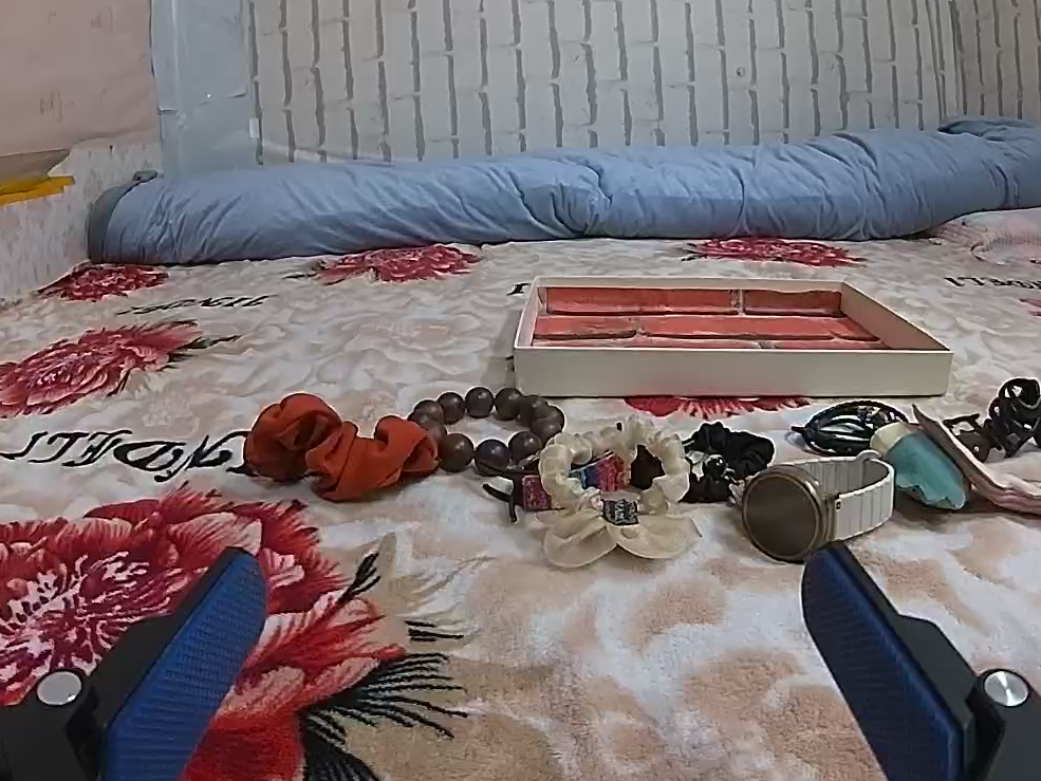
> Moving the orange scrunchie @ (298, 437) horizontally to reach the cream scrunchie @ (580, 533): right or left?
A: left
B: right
B
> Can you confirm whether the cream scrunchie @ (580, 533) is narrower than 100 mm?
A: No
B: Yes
B
